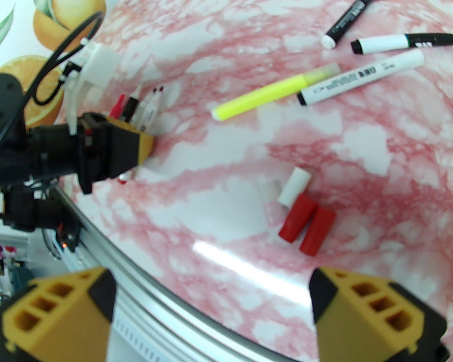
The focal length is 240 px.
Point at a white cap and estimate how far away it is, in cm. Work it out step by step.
Location: (296, 185)
Endpoints: (284, 205), (305, 170)
Apparent span = sqrt((305 - 284)^2 + (205 - 170)^2) = 41 px
Real span ≈ 3.2 cm
Distance from the camera = focal length * real span / apparent span = 240 * 3.2 / 41 = 18.7 cm
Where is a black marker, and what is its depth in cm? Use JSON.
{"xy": [332, 36], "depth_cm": 17.4}
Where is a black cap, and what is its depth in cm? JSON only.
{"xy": [356, 45], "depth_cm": 16.1}
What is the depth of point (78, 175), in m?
0.215
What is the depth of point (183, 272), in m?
0.231
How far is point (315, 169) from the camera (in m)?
0.182
